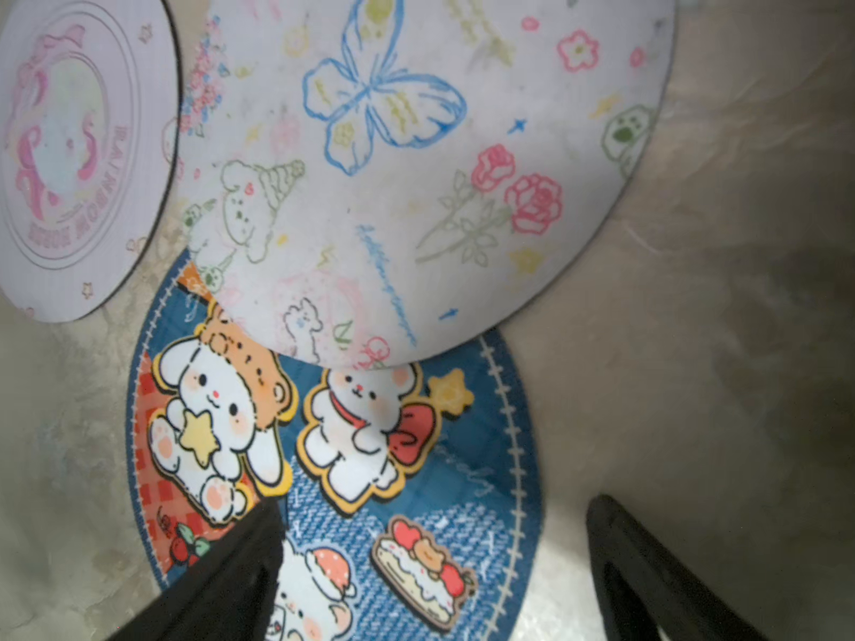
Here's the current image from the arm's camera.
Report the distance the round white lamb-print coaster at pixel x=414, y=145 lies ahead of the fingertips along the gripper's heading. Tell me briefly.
About 3 inches.
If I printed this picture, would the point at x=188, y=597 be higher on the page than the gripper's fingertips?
No.
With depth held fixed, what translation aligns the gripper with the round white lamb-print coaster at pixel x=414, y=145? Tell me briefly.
Just 0 inches left and 3 inches up.
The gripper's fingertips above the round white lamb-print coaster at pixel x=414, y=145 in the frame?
No.
